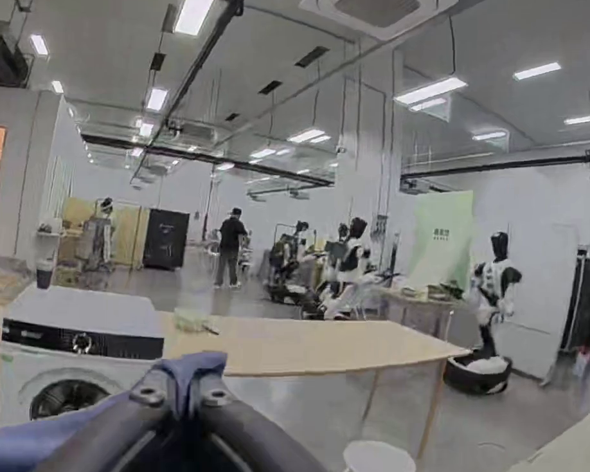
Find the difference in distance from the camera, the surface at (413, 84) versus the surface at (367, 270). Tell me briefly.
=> About 297 centimetres further away.
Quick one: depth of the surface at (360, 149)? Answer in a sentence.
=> Its depth is about 665 centimetres.
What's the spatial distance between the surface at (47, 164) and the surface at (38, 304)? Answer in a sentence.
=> It comes to 504 centimetres.
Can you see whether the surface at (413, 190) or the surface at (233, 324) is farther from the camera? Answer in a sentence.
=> That would be the surface at (413, 190).
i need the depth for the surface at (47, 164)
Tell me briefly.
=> Maybe 491 centimetres.
